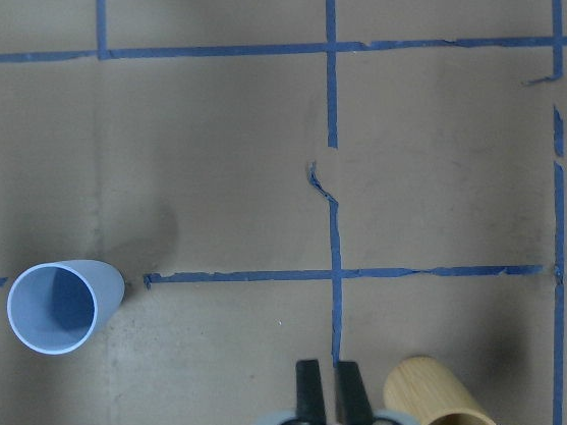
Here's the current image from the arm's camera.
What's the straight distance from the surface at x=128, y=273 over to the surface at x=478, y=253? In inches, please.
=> 14.8 in
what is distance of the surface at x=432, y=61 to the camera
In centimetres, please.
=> About 48.9 cm.
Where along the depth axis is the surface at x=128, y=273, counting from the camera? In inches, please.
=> It's roughly 20.2 in from the lens.
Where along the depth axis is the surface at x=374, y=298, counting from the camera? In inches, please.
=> Maybe 19.7 in.
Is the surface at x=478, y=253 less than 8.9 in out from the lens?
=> No.
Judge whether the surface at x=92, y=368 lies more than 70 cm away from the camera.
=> No.
